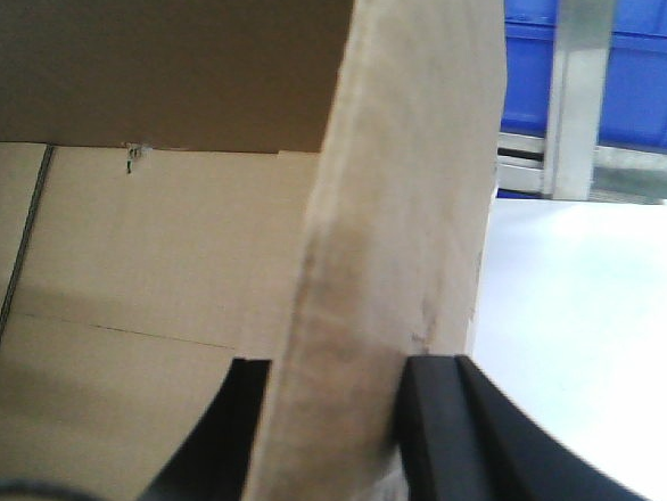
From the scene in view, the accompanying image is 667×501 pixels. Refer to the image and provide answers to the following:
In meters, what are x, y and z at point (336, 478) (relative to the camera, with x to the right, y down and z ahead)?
(0.000, 0.032, 0.081)

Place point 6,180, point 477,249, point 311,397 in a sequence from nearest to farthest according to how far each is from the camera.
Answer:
point 311,397
point 477,249
point 6,180

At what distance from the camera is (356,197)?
0.079 m

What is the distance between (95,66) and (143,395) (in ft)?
0.652

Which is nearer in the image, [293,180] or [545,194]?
[293,180]

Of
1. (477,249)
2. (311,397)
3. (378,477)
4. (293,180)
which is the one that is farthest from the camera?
(293,180)

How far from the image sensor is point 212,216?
0.378 metres

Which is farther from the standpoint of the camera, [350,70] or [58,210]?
[58,210]

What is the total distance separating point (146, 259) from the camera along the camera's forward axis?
1.272 feet

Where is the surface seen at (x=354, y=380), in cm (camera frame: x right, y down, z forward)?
(0.3, 1.9, 8.2)

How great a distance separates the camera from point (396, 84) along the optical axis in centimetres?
9.2

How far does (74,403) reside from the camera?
0.377 meters

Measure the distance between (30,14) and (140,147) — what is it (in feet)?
0.471

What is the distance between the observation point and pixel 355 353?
0.081 meters

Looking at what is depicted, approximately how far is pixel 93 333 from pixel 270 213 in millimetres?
145

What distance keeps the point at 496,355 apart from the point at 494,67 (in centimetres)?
46.3

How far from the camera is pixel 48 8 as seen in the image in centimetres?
25.9

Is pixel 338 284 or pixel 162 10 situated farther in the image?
pixel 162 10

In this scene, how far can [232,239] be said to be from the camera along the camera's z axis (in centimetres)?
37.1

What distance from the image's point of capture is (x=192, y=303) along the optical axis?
0.369 meters

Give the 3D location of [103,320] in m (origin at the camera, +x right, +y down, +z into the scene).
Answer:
(-0.155, 0.047, 0.388)

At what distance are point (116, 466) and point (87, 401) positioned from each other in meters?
0.047

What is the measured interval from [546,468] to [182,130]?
0.331 m
